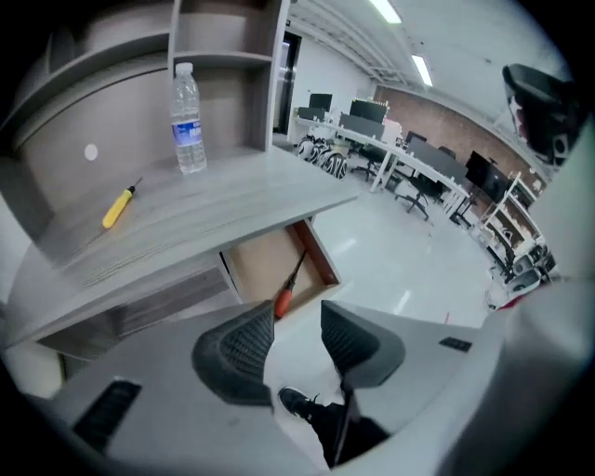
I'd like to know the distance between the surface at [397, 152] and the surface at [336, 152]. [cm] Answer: 97 centimetres
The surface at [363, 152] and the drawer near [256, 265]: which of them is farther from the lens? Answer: the surface at [363, 152]
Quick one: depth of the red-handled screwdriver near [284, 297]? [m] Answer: 0.27 metres
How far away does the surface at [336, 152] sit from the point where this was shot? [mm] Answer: 2120 millimetres
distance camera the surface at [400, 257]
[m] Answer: 1.28 metres
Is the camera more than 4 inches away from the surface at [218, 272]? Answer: yes
